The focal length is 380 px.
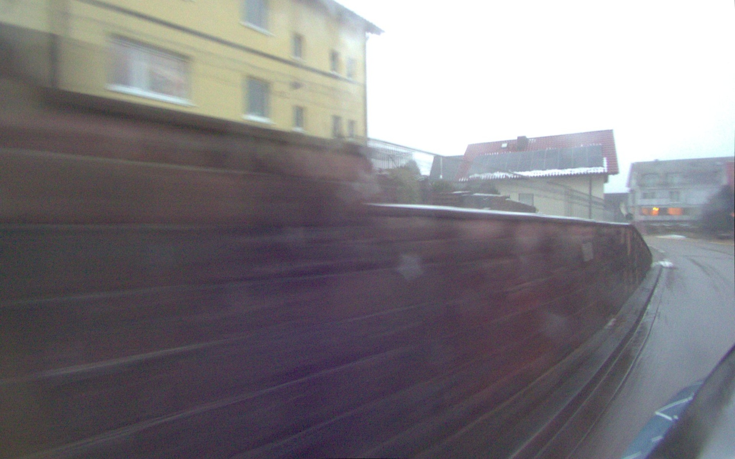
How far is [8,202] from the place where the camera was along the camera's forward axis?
1.23 m

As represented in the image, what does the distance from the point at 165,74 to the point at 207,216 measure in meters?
0.78

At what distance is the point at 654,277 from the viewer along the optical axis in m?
10.8

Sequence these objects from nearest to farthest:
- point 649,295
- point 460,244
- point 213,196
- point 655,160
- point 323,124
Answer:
1. point 213,196
2. point 323,124
3. point 460,244
4. point 649,295
5. point 655,160

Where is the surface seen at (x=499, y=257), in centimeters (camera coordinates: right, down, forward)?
(115, 26, 319)

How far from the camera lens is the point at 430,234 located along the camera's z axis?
2.60m

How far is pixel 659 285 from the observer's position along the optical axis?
9.78m

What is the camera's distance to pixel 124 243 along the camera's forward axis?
1423 millimetres

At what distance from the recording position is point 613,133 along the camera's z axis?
33108mm

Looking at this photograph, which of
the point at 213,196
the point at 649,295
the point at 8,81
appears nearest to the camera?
the point at 8,81

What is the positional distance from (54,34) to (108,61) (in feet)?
1.16

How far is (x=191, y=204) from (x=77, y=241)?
0.41 meters

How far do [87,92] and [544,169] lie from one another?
3490 cm

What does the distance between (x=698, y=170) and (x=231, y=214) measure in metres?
94.9

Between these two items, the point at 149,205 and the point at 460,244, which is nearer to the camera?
the point at 149,205

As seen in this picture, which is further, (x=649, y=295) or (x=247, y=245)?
(x=649, y=295)

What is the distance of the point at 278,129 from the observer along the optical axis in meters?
2.05

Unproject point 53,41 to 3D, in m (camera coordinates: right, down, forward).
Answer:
(-1.14, -0.65, 1.40)

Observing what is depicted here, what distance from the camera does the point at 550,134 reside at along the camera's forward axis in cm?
3630

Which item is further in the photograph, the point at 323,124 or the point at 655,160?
the point at 655,160

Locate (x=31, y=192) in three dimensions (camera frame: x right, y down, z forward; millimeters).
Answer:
(-1131, -106, 1296)

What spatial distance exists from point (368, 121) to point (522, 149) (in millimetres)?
36575

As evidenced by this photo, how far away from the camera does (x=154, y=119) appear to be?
5.13ft
